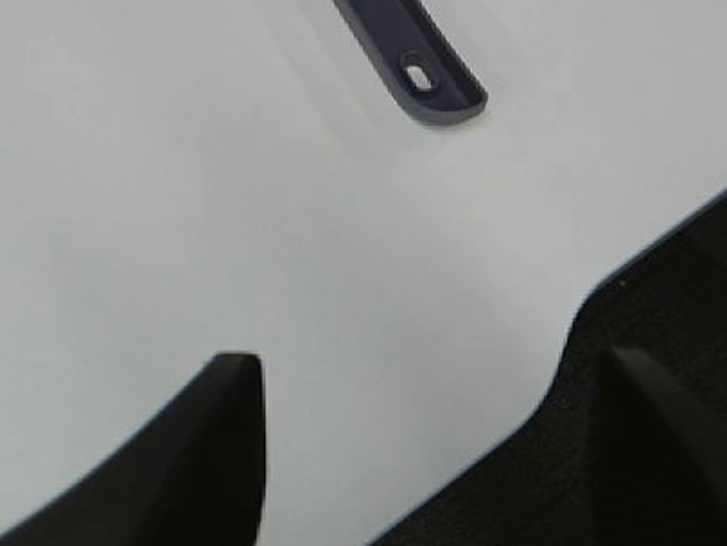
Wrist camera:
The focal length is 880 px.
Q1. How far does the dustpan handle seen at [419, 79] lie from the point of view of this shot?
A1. 14.7 inches

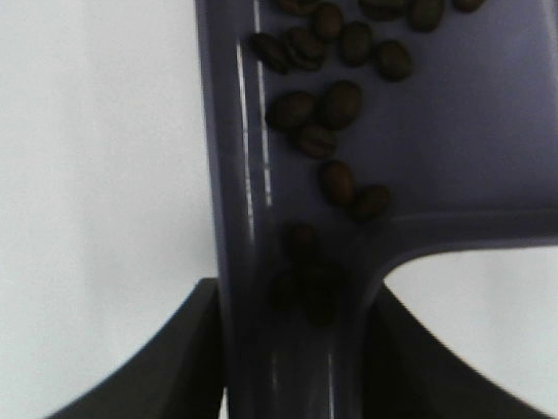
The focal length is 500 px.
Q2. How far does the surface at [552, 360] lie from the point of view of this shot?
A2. 7.9 inches

